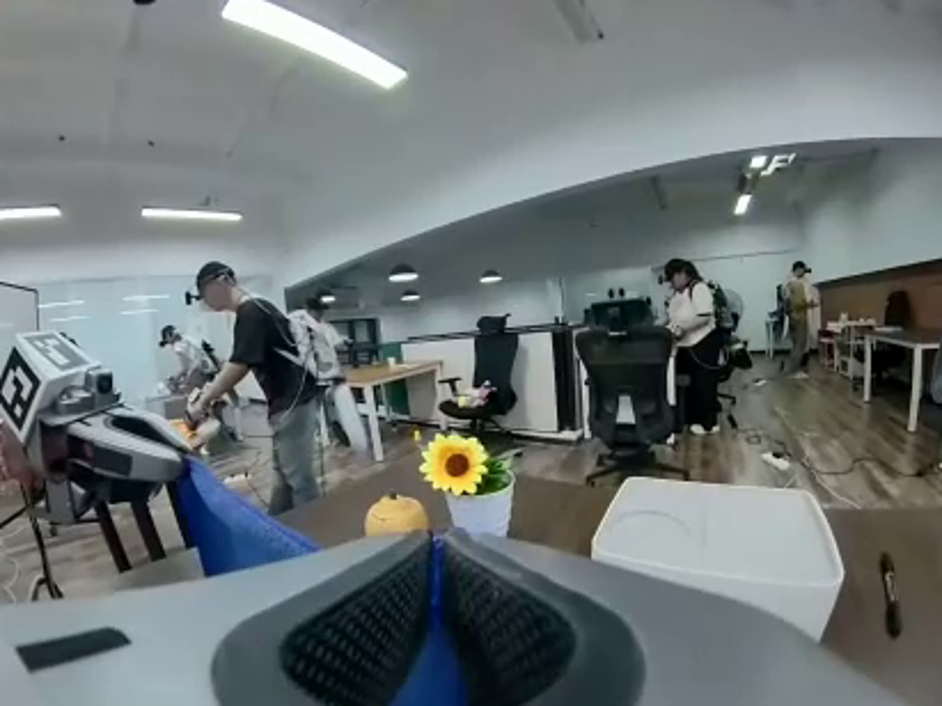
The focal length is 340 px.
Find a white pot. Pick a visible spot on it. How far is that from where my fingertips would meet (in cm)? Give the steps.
Where the fingertips would meet: pixel (421, 525), depth: about 10.7 cm
White pot: pixel (477, 514), depth: about 46.2 cm
Forward = object depth - fingertip depth = 46.2 - 10.7 = 35.5 cm
Right of the fingertips: about 5.6 cm
Down from the fingertips: about 16.1 cm
Distance = sqrt(forward^2 + right^2 + down^2) = sqrt(35.5^2 + 5.6^2 + 16.1^2) = 39.4 cm
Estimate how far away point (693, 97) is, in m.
1.75
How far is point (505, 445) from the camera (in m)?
2.94
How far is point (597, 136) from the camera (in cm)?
224.4
